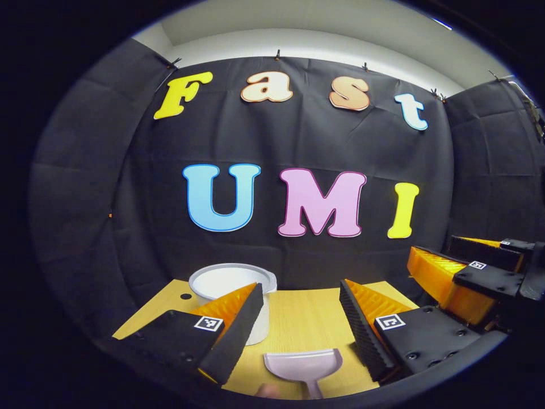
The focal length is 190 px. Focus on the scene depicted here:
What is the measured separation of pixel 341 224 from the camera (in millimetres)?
485

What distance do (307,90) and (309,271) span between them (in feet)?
2.067

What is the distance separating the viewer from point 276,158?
0.477 m

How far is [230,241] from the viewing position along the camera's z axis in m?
0.500

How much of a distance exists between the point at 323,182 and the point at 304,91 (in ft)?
1.070

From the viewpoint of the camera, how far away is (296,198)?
48.3cm

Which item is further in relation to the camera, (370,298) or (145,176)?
(145,176)

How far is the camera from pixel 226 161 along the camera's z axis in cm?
48.2

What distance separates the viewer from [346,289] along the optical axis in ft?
0.383

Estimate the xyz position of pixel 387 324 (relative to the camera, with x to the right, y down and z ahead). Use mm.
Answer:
(52, 66, 55)

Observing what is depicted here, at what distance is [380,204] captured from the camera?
478 mm

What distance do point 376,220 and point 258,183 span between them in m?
0.374

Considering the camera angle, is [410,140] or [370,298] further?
[410,140]

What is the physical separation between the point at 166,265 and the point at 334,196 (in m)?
0.611

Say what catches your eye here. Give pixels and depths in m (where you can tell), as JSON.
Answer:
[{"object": "white round garbage bin", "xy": [230, 281]}, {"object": "wooden desktop", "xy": [298, 324], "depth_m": 0.398}, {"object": "pale pink dustpan", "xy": [305, 366]}]

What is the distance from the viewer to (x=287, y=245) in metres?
0.504

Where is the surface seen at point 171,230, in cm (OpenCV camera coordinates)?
(-32.1, 8.9, 50.6)
